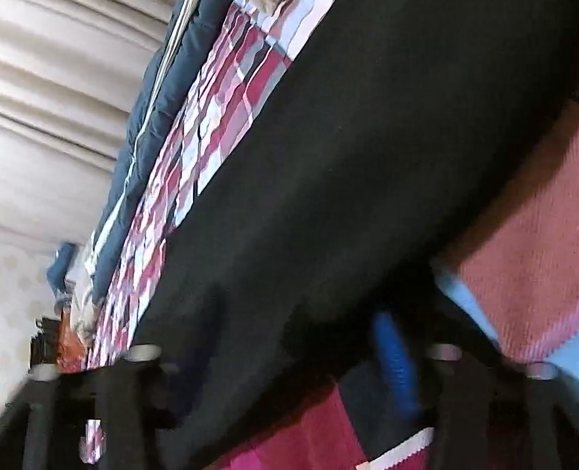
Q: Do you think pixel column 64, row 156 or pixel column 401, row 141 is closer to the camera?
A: Pixel column 401, row 141
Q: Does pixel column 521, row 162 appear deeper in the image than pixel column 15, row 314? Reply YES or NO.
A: NO
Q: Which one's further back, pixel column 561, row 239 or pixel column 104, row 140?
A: Pixel column 104, row 140
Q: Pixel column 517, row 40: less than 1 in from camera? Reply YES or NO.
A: NO
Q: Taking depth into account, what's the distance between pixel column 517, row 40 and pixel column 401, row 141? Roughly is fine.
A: ~2 in
